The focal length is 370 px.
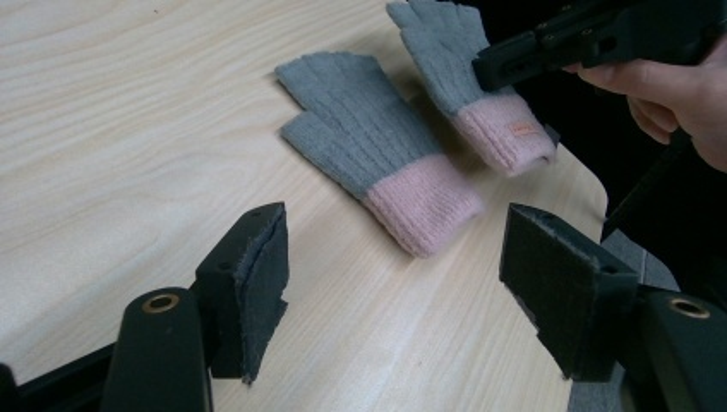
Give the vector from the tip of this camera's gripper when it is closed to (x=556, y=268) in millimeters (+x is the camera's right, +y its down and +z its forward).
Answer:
(31, 6, -35)

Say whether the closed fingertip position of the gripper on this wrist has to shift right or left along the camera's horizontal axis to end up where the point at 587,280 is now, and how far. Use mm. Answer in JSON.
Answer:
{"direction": "right", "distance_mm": 32}

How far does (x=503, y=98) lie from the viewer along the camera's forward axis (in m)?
0.277

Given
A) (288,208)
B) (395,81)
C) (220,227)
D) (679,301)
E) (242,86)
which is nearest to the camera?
(679,301)

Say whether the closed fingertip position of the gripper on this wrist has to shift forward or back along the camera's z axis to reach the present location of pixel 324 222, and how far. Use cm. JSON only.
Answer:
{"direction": "forward", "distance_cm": 9.6}

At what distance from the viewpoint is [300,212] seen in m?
0.206

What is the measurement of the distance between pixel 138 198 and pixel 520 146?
230 mm

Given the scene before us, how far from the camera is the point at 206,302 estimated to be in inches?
2.76

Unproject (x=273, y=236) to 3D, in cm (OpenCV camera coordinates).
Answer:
(-2.1, 0.7, 8.8)

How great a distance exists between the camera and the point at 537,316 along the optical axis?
3.36 inches

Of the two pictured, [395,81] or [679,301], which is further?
[395,81]

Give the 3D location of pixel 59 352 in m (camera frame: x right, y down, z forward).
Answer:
(-0.110, 0.053, 0.134)

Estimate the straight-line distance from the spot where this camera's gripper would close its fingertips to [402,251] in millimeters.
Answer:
112

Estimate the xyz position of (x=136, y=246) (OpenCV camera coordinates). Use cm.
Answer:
(-9.9, 1.8, 16.2)

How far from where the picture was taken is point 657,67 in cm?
20.6

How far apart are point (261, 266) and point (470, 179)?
232mm

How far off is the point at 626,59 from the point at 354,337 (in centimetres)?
20.5

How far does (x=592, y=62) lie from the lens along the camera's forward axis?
201 millimetres

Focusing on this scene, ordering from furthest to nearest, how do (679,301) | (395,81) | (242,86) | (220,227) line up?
(395,81) → (242,86) → (220,227) → (679,301)

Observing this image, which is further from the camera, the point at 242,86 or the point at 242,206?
the point at 242,86

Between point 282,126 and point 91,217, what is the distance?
11.2 cm

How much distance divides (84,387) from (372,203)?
16.5 centimetres

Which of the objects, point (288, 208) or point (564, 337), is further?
point (288, 208)

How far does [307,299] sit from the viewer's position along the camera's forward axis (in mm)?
184

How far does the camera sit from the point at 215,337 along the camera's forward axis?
0.234 feet

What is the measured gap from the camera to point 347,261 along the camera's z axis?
20.4cm

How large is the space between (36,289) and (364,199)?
15.1cm
